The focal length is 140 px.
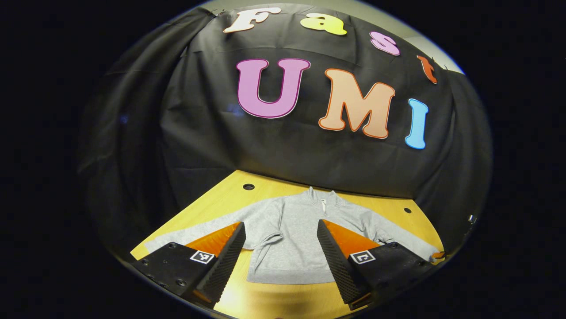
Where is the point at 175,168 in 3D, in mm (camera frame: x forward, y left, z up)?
(599, 571, -36)

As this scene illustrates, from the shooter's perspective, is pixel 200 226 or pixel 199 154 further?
pixel 199 154

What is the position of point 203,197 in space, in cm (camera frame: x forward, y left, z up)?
(47.5, 31.0, -15.6)

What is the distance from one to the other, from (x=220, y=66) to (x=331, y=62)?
487 mm

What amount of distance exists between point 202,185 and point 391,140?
37.97 inches

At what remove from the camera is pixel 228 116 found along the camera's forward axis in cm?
57.9

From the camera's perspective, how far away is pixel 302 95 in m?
0.49

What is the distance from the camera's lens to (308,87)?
1.543 feet

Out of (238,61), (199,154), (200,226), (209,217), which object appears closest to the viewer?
(200,226)

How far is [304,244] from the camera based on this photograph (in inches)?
13.35

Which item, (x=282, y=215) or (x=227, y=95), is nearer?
(x=282, y=215)

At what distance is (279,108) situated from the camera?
1.711ft

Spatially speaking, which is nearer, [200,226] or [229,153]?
[200,226]

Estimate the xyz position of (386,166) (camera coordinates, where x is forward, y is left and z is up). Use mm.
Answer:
(512, -468, -19)

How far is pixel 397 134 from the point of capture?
45.7 cm

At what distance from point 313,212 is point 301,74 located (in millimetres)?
585

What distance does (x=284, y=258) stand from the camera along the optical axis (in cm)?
28.3

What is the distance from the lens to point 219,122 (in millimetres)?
593

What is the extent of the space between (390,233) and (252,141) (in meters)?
0.70

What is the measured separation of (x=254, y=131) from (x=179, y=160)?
43.1cm

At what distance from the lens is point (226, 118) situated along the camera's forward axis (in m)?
0.58

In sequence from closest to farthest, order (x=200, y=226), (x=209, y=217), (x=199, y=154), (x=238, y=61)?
(x=200, y=226) < (x=209, y=217) < (x=238, y=61) < (x=199, y=154)

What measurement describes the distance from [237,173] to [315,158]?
0.39 m
